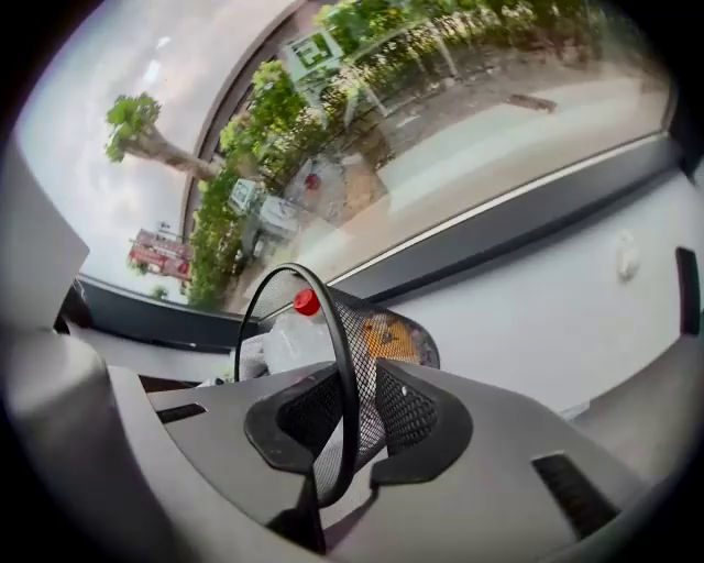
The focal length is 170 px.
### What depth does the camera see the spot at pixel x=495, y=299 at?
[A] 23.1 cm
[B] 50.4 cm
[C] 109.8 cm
A

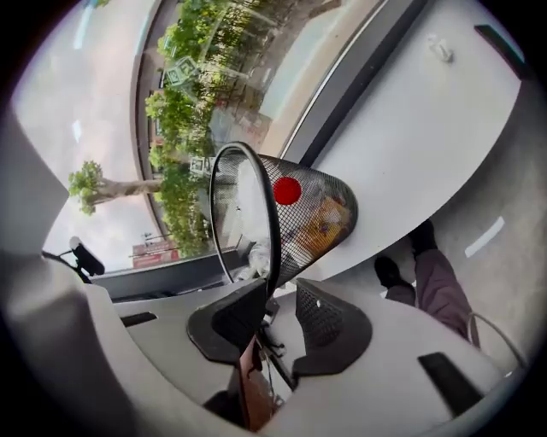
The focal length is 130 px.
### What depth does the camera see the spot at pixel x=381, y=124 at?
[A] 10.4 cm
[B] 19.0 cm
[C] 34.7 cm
B

